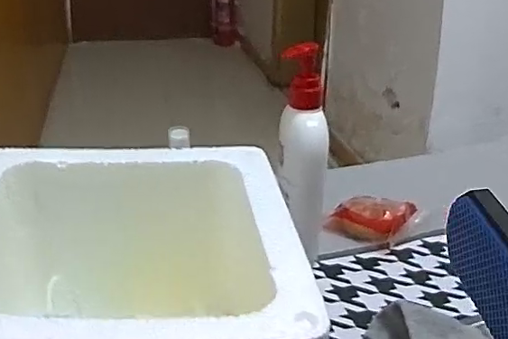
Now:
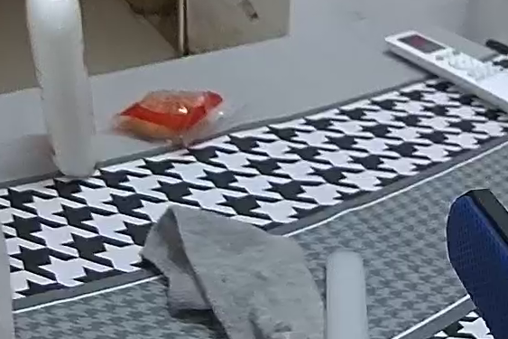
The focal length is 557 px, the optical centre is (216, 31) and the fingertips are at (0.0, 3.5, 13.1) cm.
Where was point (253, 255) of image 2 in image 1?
out of view
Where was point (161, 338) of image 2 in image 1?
out of view
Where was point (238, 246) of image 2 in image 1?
[444, 333]
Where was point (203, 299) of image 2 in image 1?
out of view
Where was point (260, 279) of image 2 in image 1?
out of view
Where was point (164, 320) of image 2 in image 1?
out of view
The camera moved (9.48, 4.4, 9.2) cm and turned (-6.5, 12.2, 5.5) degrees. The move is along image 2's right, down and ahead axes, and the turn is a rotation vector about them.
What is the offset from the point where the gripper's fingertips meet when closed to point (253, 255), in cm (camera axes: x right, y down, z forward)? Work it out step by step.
In image 1: out of view, so can't triangulate
Estimated depth ≈ 29.8 cm
Right of the camera ≈ 2.1 cm
Down from the camera ≈ 12.7 cm
From the fingertips = (right, down, depth) − fingertips = (2.1, 12.7, 29.8) − (0.0, 3.5, 13.1) = (2.1, 9.2, 16.7) cm
If I closed now, would that point be between the fingertips? no
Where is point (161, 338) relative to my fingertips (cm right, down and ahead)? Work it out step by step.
In image 1: out of view, so can't triangulate
Estimated depth ≈ 26.0 cm
Right of the camera ≈ -2.9 cm
Down from the camera ≈ 16.1 cm
From the fingertips = (right, down, depth) − fingertips = (-2.9, 16.1, 26.0) − (0.0, 3.5, 13.1) = (-2.9, 12.6, 12.9) cm
If I closed now, would that point be between the fingertips? no
